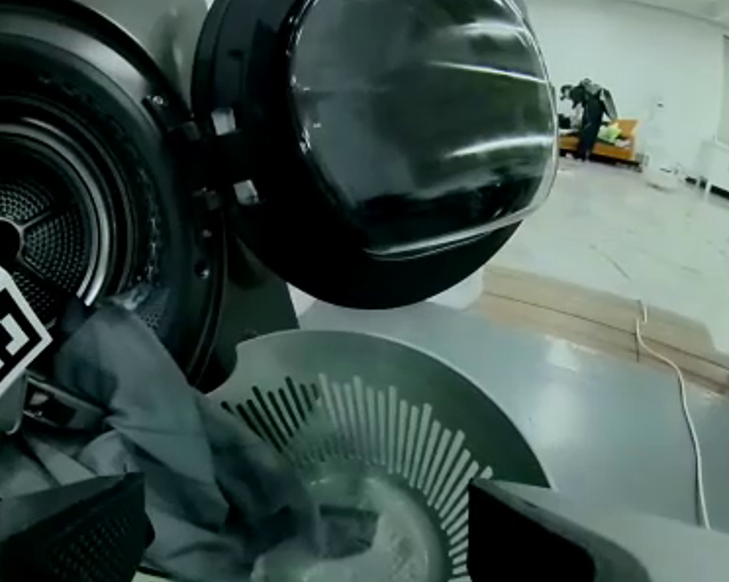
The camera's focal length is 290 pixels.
I'm trying to tell which is farther from the camera, the spot at pixel <298, 557> or the spot at pixel <114, 136>. Answer in a sentence.
Comparing the spot at pixel <114, 136> and the spot at pixel <298, 557>, the more distant object is the spot at pixel <298, 557>.

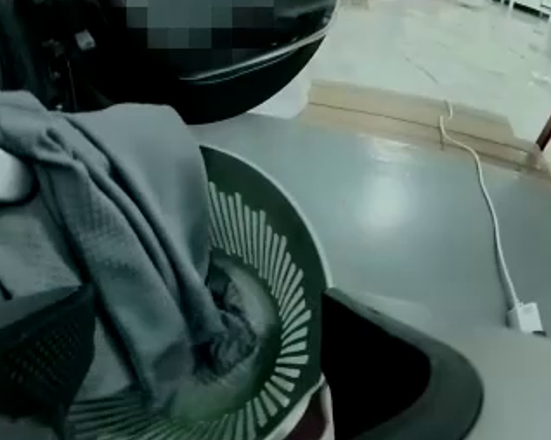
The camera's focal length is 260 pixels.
I'm trying to tell which is farther from the camera, the spot at pixel <333, 6> or the spot at pixel <255, 300>. Answer in a sentence.
Comparing the spot at pixel <255, 300> and the spot at pixel <333, 6>, the more distant object is the spot at pixel <255, 300>.

